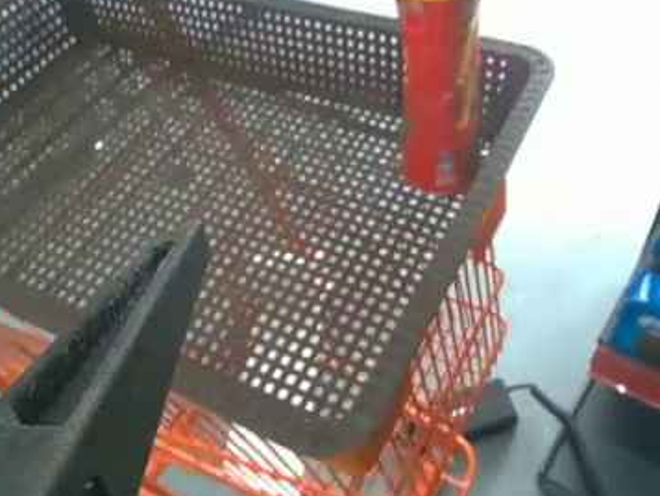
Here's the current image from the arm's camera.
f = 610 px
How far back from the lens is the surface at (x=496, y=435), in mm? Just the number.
1160
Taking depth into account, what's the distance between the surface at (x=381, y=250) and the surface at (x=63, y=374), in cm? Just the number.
39.5
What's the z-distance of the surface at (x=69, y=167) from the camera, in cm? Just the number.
58.9
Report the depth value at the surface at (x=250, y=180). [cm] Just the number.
54.8
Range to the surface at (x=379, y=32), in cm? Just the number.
51.3
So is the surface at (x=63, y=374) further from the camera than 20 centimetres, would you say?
no
